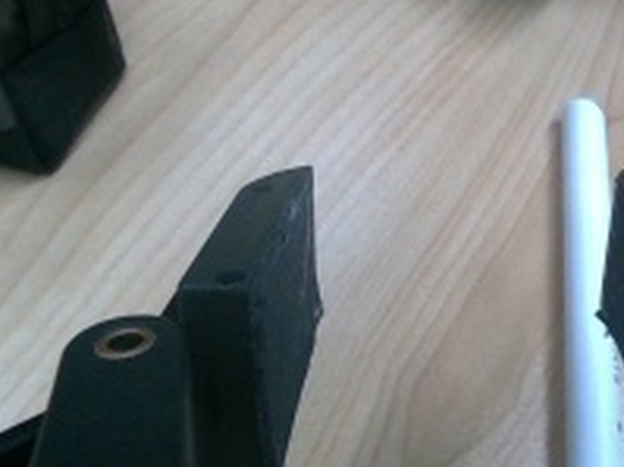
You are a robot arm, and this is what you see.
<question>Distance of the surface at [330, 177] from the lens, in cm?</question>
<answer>19.8</answer>
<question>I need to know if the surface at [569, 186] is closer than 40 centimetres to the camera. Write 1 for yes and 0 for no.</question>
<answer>1</answer>
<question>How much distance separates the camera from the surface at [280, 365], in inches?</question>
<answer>3.4</answer>
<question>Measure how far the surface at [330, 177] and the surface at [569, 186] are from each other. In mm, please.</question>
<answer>67</answer>
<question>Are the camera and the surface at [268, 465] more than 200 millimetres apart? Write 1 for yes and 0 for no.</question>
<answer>0</answer>
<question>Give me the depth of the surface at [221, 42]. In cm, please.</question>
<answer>23.0</answer>
